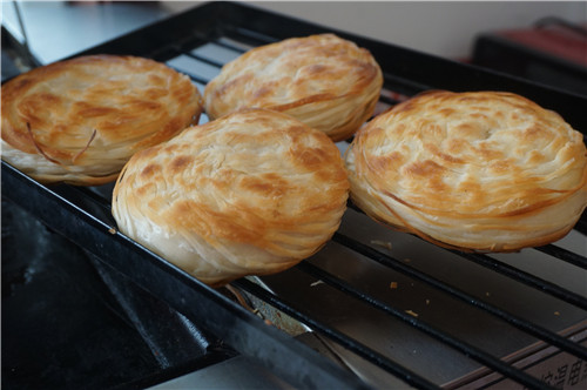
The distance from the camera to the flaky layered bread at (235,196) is 45.5 cm.
